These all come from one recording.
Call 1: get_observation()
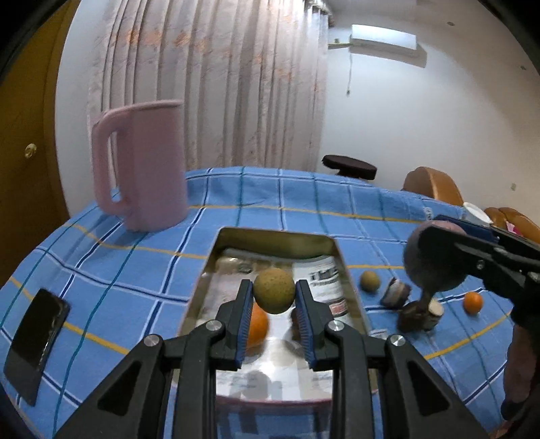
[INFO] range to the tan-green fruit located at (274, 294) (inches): 4.3
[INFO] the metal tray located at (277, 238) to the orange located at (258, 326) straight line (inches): 5.1
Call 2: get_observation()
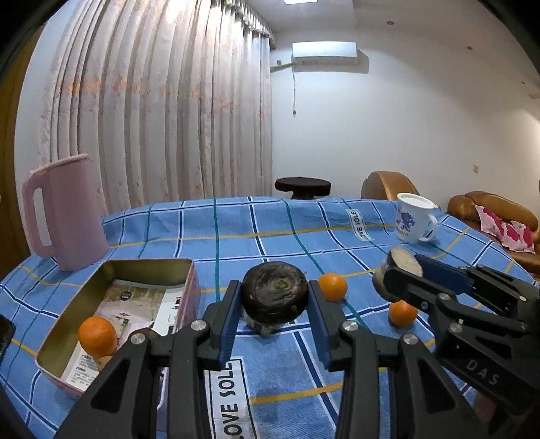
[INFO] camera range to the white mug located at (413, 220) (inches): 14.8
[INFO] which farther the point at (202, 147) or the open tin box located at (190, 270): point at (202, 147)
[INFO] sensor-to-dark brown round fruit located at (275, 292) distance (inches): 4.2
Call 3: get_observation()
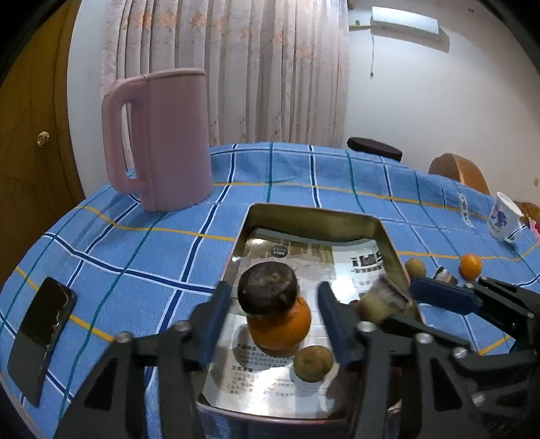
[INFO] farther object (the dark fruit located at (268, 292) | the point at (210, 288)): point at (210, 288)
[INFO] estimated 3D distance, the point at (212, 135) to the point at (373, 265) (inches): 42.1
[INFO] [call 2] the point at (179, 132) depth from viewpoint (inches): 46.8
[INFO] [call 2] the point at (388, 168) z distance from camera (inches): 86.7
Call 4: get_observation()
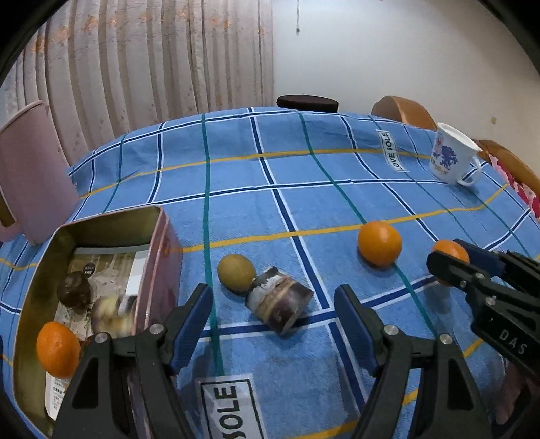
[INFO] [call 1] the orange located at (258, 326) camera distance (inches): 6.2
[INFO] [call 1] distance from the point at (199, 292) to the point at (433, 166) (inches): 111.0
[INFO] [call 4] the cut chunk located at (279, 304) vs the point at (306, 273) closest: cut chunk located at (279, 304)
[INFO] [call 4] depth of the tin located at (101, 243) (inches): 6.3
